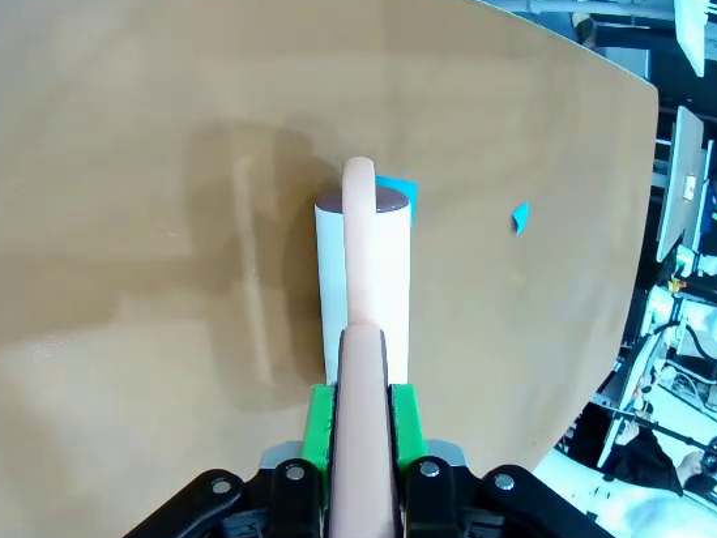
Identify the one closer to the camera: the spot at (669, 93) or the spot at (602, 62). The spot at (602, 62)
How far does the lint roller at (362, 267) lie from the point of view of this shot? Approximately 0.152m
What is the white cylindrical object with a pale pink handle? It appears to be a lint roller.
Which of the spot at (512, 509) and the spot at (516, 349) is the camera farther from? The spot at (516, 349)
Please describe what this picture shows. The picture shows a black gripper with green pads at a pink-handled white roller over a tan tabletop with small blue pieces on it, while a cluttered workspace is visible at the right.
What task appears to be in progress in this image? A gripper with green pads appears to be handling a lint roller above a tan surface, on which small blue scraps lie.
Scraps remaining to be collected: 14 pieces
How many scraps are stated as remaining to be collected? 14 pieces
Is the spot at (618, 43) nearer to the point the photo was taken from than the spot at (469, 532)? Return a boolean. False
